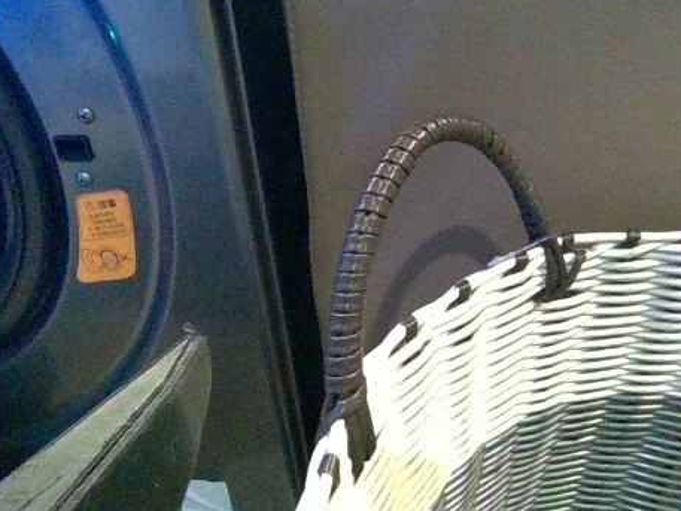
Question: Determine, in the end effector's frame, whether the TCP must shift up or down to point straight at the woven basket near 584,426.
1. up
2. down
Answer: 2

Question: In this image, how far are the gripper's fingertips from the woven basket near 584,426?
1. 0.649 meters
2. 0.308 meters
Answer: 2

